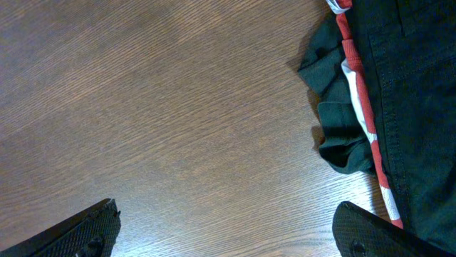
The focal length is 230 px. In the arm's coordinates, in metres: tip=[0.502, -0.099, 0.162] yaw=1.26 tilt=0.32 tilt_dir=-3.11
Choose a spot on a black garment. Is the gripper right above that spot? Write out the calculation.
Black garment: at (345, 152)
Where the gripper would land: (243, 139)
Offset right in the picture ≈ 0.107 m
Offset up in the picture ≈ -0.009 m
Picture right, in the arm's axes = (cos(yaw), sin(yaw)) = (cos(1.26), sin(1.26)) = (0.306, 0.952)
Picture up, in the arm's axes = (-sin(yaw), cos(yaw)) = (-0.952, 0.306)
Move = offset right × picture right + offset up × picture up = 0.107 × (0.306, 0.952) + (-0.009) × (-0.952, 0.306) = (0.041, 0.099) m
Goal = tip + move = (0.502, -0.099) + (0.041, 0.099) = (0.543, 0.000) m
Length of the move = √(0.041² + 0.099²) = 0.107 m
Lined up (within 0.02 m)? 0.107 ≥ 0.02, so no
